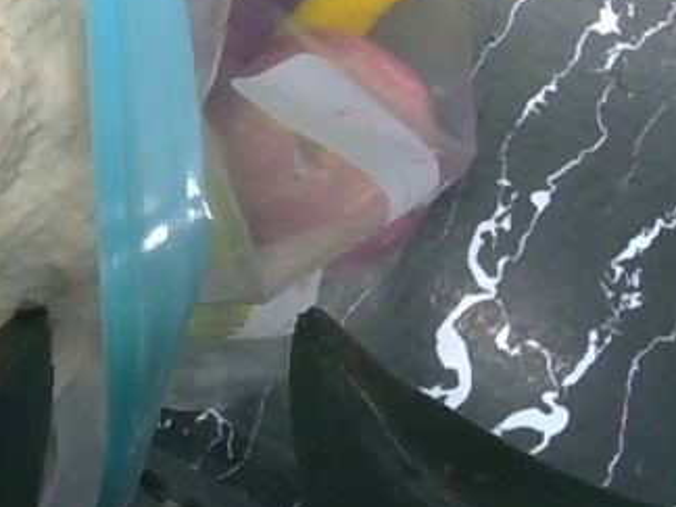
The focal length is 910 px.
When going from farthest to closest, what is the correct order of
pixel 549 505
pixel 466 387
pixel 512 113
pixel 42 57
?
pixel 466 387
pixel 512 113
pixel 42 57
pixel 549 505

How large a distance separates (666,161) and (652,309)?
5.8cm

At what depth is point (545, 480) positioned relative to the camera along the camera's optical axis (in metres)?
0.088

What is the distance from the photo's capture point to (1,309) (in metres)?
0.134

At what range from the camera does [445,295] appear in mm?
376

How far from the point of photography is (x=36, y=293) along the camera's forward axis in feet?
0.443

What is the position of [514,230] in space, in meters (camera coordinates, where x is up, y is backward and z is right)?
(0.009, -0.368, 0.066)

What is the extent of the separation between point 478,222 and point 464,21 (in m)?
0.077

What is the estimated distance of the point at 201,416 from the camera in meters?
0.394

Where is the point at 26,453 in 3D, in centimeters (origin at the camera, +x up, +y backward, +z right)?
(-3.0, -13.0, -4.6)

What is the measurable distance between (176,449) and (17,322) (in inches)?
11.01

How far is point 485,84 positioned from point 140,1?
0.264 metres

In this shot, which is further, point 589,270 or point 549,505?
point 589,270

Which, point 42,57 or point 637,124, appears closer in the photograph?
point 42,57

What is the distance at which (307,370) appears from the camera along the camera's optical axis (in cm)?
13.7

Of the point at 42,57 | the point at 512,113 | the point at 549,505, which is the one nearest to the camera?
the point at 549,505

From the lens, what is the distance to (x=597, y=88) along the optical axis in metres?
0.353

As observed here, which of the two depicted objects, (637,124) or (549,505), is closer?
(549,505)

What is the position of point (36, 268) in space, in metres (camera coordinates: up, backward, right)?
(-0.002, -0.130, -0.045)

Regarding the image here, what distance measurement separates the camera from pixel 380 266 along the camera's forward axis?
1.224ft

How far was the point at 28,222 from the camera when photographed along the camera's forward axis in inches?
4.78

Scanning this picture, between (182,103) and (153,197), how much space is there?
12 millimetres

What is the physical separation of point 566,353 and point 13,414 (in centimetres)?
29.5
